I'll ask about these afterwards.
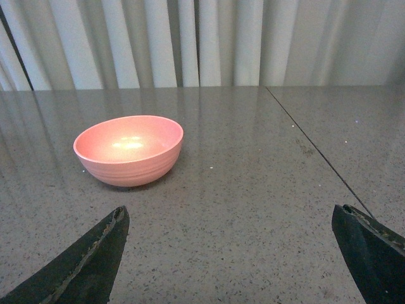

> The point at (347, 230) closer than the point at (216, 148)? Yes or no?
yes
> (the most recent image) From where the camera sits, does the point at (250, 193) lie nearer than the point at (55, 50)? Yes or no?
yes
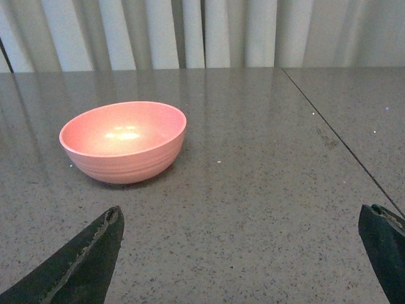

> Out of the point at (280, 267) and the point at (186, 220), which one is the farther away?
the point at (186, 220)
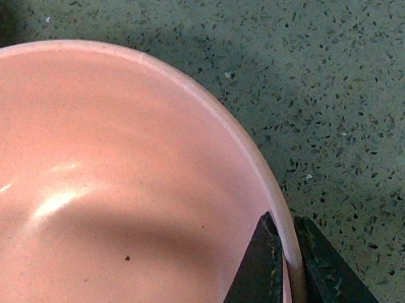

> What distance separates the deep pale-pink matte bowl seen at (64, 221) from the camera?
0.149 m
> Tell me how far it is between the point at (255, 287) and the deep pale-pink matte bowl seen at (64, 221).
0.095 m
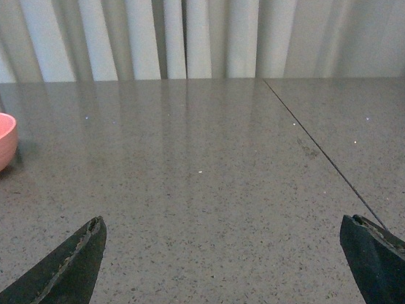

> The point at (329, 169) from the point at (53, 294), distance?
0.363 m
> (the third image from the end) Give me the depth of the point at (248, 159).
0.366 m
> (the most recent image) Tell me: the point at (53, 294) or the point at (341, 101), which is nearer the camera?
the point at (53, 294)
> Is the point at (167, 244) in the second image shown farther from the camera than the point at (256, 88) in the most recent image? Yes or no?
no
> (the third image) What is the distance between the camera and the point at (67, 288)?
0.144 m
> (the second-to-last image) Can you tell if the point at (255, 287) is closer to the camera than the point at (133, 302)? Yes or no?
yes
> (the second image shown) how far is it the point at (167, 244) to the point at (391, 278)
0.195 m
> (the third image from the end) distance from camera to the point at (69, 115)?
0.501 m
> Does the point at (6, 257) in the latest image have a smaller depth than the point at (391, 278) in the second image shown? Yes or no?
no
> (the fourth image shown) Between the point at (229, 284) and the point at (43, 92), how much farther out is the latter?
0.431 m
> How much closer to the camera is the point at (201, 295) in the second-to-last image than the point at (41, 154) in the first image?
0.277 m
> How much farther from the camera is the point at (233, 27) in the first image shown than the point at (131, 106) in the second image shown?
0.289 m
